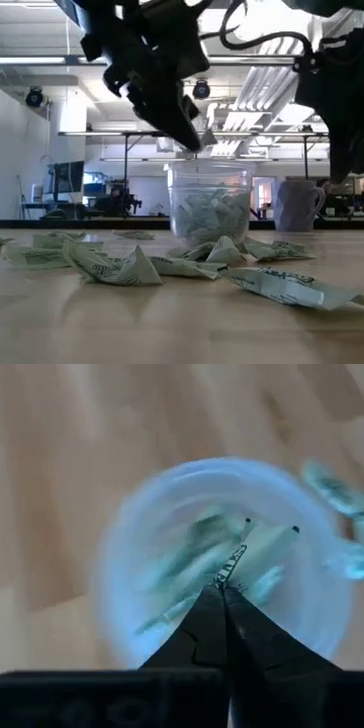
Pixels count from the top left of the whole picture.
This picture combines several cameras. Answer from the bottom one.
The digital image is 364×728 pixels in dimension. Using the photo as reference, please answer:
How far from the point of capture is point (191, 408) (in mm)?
264

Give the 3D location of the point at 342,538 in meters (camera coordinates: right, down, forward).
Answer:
(0.115, -0.005, 0.230)

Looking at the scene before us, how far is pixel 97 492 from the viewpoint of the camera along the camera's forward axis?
9.47 inches

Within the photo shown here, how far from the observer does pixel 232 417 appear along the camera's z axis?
26.3cm

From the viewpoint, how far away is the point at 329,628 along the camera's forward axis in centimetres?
21.4

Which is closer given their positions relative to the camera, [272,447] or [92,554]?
[92,554]

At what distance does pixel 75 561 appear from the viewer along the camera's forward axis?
225mm

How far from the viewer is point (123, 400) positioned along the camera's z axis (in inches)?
10.45

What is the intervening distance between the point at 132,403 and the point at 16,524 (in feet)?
0.421

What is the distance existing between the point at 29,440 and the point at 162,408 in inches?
4.13

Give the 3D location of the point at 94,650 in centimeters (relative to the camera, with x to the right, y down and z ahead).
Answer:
(-5.5, 6.6, 20.8)

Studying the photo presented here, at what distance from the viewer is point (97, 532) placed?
0.760ft

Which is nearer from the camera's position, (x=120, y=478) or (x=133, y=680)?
(x=133, y=680)

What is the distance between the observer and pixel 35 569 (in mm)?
223

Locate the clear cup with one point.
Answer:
[217, 561]

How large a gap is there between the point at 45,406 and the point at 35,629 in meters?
0.172

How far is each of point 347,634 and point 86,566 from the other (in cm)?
18.1
